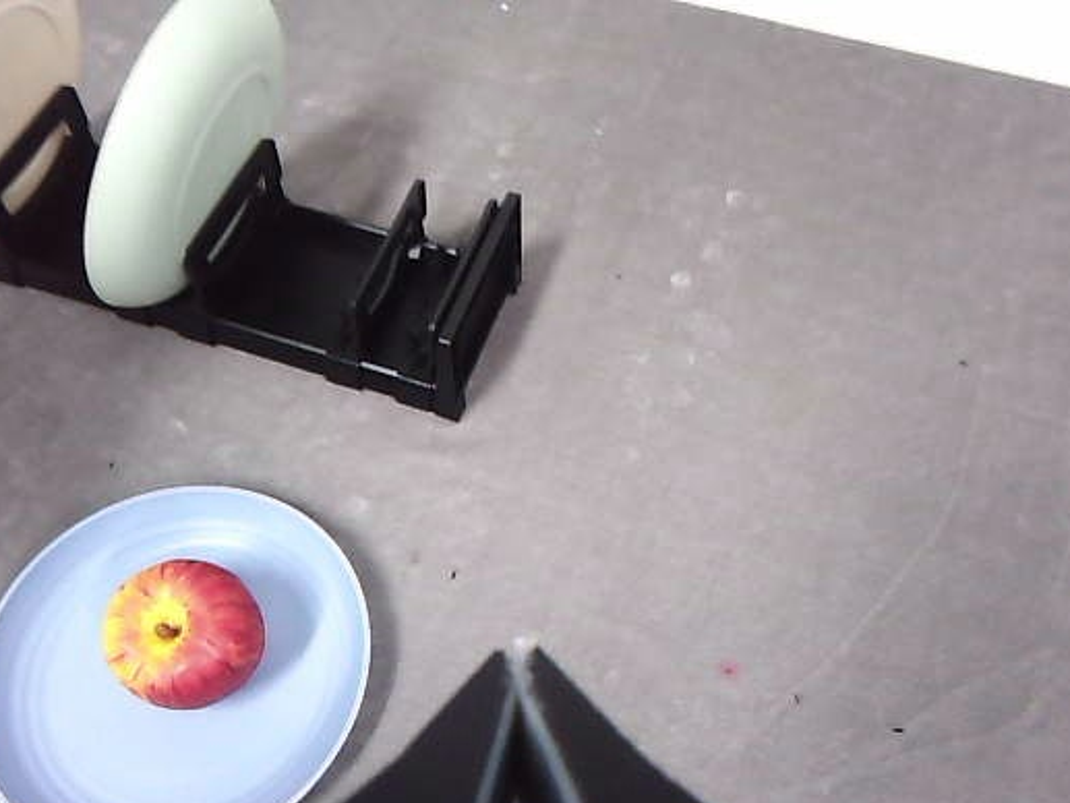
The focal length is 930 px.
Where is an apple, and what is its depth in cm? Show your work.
Pixel: (185, 630)
Endpoints: (104, 634), (263, 634)
Apparent size = 263 − 104 = 159 px
Real size ≈ 7.3 cm
Distance = focal length × real size ÷ apparent size = 930 × 7.3 ÷ 159 = 42.7 cm
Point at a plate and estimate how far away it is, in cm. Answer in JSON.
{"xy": [98, 770], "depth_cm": 47.0}
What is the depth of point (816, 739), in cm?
48.6
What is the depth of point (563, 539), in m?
0.539
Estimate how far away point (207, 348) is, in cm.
59.7
